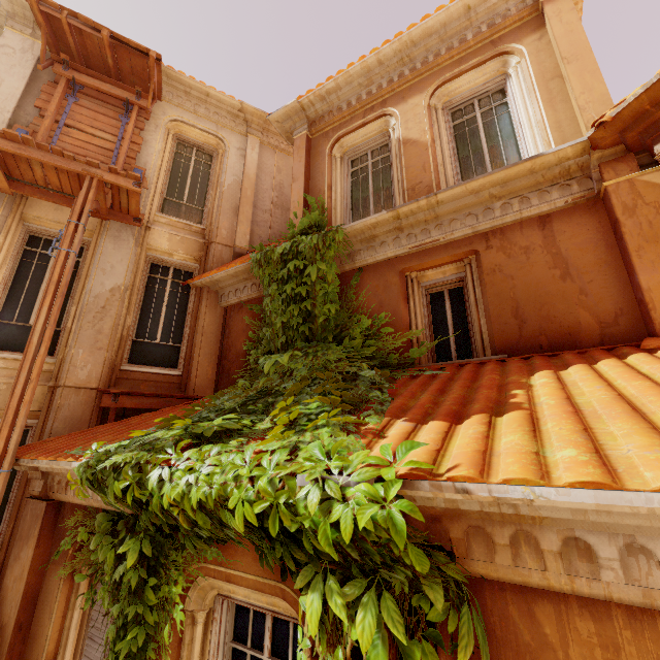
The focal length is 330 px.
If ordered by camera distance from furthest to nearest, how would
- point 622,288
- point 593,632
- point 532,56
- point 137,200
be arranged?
point 137,200 > point 532,56 > point 622,288 > point 593,632

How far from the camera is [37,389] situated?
6000 mm

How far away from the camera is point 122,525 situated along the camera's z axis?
12.6 ft

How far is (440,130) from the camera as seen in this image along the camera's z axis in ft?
20.3

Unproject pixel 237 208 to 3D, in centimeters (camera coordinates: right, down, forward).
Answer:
(-252, -330, 899)

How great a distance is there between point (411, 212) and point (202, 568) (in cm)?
543

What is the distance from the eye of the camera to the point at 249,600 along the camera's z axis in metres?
3.02

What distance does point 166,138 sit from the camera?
8.79m

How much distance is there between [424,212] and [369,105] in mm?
3543

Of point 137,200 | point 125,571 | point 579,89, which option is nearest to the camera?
point 125,571

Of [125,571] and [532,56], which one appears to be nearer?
[125,571]

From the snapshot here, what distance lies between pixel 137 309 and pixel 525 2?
9459 millimetres

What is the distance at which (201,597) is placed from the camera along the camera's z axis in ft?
10.6

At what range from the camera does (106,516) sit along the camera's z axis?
3.98 meters

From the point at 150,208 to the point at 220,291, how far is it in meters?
2.65

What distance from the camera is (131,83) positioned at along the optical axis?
829 centimetres

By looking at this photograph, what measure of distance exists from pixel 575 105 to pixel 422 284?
3258 mm

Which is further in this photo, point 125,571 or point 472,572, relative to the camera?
point 125,571

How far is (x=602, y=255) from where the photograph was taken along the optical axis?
13.9 feet

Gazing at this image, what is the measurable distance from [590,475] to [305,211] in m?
6.62

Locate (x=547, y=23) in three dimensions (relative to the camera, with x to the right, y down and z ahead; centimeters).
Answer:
(356, -503, 541)

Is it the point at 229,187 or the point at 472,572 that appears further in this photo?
the point at 229,187

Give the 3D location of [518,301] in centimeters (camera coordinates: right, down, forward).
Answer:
(262, -39, 459)
